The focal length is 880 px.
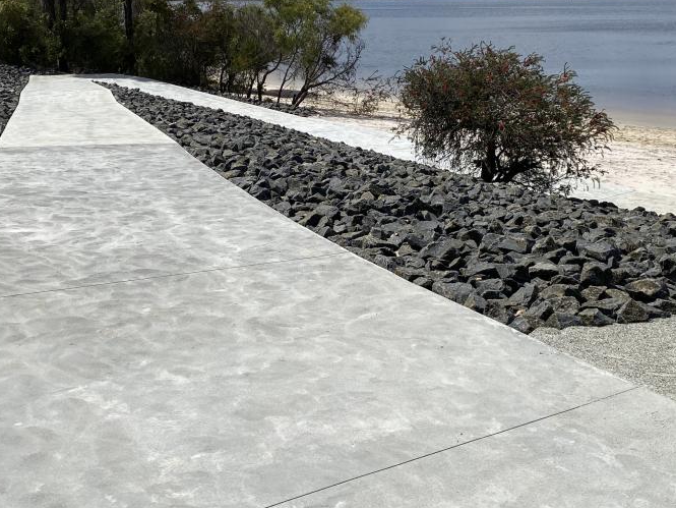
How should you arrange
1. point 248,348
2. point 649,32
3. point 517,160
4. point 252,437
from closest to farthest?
point 252,437 → point 248,348 → point 517,160 → point 649,32

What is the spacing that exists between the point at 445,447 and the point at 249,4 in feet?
89.5

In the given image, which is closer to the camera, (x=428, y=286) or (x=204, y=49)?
(x=428, y=286)

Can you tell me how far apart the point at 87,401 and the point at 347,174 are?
5.90 metres

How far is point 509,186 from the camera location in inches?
435

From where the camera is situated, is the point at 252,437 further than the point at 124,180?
No

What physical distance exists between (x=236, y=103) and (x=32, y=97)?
15.1 feet

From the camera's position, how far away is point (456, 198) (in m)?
8.71

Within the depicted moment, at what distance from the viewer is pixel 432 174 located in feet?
35.4

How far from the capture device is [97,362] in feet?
14.5

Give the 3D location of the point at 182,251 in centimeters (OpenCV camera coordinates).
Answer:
(-113, -2, 638)

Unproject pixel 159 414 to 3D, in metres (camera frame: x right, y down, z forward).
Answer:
(-0.79, 0.71, 3.90)

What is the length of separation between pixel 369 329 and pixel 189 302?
1.13m

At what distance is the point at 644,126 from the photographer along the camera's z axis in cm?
2764

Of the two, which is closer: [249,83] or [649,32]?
[249,83]

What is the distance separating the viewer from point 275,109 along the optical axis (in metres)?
23.5

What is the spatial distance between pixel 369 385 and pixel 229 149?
271 inches

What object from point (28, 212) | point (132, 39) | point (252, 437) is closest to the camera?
point (252, 437)

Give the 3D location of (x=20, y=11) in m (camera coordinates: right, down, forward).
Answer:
(-8.64, -6.58, 23.51)

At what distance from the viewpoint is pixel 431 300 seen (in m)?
5.56

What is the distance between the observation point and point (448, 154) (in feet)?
45.4

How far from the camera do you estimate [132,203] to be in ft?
25.7

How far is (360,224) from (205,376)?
3.32 m
